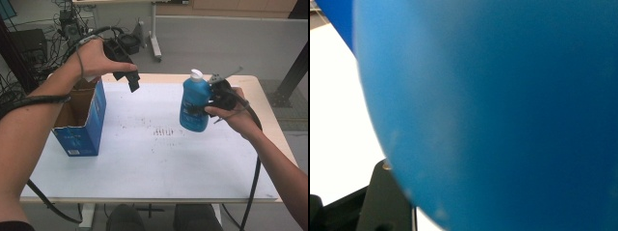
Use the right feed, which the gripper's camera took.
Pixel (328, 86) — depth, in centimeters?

about 40.2 cm

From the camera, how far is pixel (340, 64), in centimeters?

about 43.3 cm

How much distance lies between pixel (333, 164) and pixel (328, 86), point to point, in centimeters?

about 17.2 cm

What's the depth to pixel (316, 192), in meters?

about 0.284 m

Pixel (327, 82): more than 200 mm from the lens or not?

yes

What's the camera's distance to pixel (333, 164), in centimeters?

about 30.3 cm

